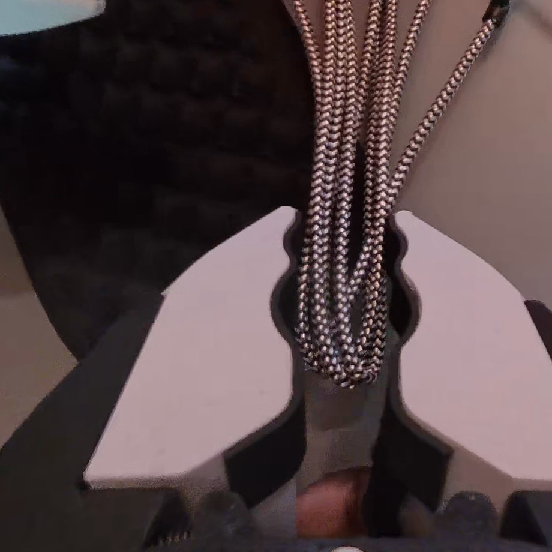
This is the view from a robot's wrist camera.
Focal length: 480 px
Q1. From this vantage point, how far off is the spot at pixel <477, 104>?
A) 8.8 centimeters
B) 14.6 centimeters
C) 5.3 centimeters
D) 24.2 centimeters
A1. B)

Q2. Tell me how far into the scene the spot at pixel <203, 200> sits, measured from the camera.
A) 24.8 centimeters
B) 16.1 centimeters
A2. B)

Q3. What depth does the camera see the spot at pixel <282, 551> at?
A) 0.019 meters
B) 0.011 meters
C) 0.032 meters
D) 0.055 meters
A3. D)

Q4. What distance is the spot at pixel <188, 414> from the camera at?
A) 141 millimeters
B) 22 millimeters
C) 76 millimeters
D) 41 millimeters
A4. C)

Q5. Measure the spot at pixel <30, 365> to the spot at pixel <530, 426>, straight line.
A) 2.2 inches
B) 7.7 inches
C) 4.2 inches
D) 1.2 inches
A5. B)

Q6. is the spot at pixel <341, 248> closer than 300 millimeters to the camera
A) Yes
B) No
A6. A)

